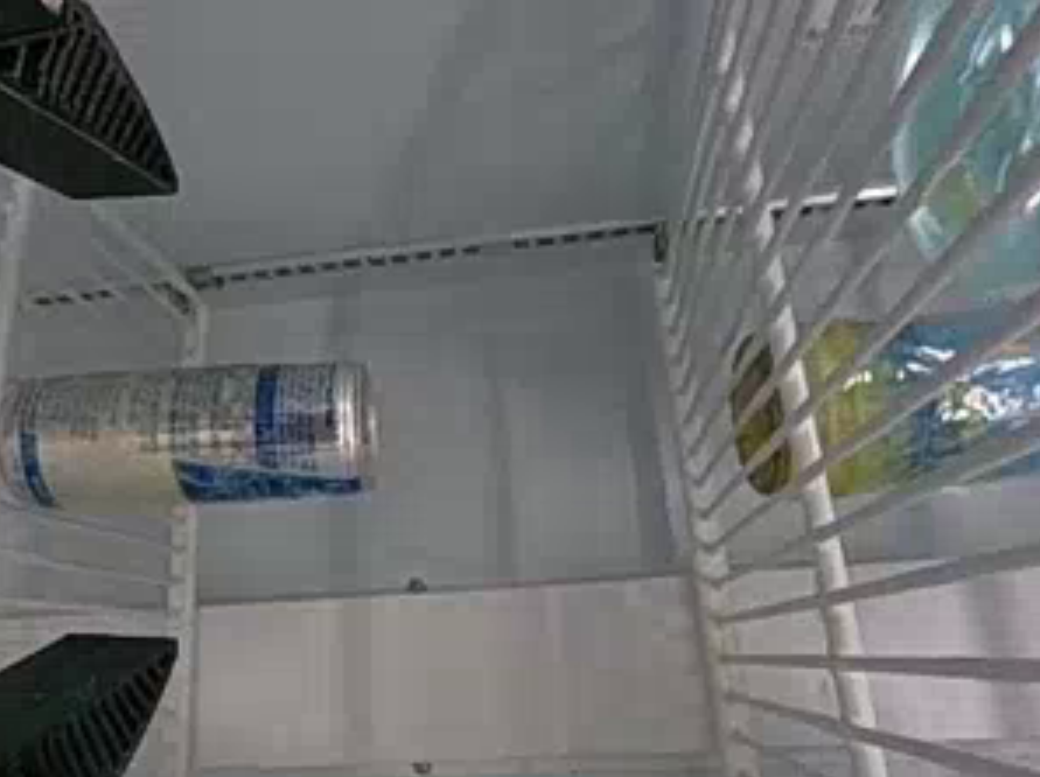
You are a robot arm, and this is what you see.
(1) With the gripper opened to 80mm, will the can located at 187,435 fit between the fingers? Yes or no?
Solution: Yes.
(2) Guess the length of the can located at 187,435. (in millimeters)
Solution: 134
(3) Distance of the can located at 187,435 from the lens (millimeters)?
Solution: 272
